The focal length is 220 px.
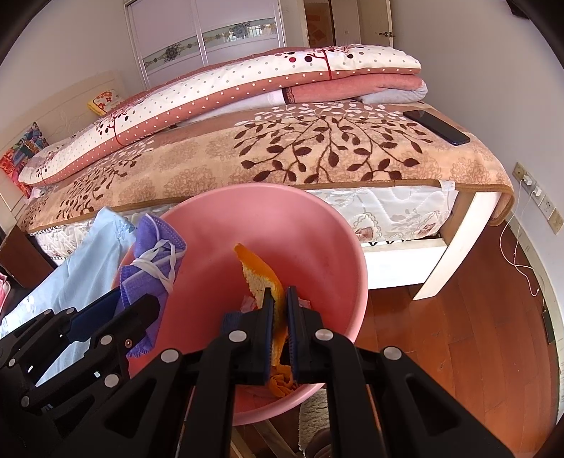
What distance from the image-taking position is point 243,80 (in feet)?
1.349

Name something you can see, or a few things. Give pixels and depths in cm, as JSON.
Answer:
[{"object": "black phone", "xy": [438, 127], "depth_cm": 32.9}, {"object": "orange peel", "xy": [261, 275], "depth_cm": 11.9}, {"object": "pink plastic basin", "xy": [318, 246], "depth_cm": 22.3}]

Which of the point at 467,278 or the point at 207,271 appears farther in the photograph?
the point at 467,278

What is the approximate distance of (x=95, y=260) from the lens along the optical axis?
22.4 cm

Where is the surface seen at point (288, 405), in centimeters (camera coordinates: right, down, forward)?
(0.3, 8.9, 8.5)

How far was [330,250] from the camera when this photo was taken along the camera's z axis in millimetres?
202

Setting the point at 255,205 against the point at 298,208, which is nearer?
the point at 298,208

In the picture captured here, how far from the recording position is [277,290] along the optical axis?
11.4cm

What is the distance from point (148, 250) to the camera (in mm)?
131

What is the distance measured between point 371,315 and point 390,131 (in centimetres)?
51.3

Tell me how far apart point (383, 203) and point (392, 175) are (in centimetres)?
6.7

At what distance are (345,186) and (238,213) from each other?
167 mm

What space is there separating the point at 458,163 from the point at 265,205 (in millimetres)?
343

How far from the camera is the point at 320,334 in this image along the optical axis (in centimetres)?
7.7

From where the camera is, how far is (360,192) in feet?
1.123

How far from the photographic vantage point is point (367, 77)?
0.400 meters

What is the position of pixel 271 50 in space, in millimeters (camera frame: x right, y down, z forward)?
(-68, -1217, 1134)

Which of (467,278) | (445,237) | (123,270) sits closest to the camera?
(123,270)
